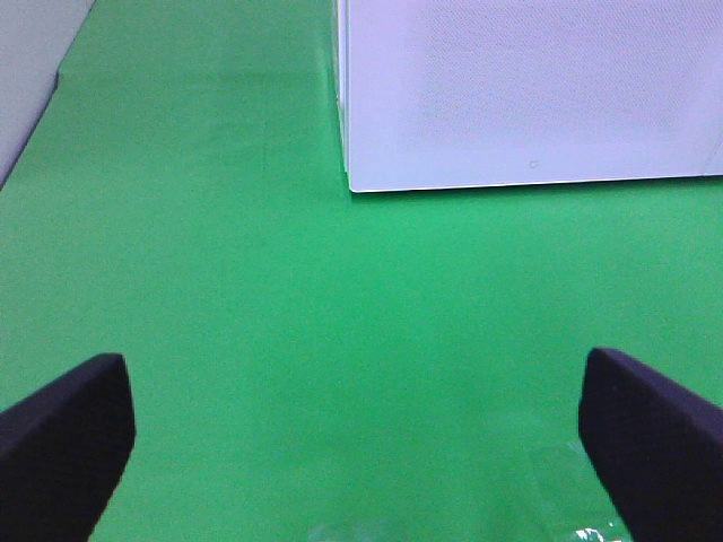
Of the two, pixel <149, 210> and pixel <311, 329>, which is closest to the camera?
pixel <311, 329>
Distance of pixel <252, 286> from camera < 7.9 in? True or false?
false
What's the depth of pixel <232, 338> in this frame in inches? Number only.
17.8
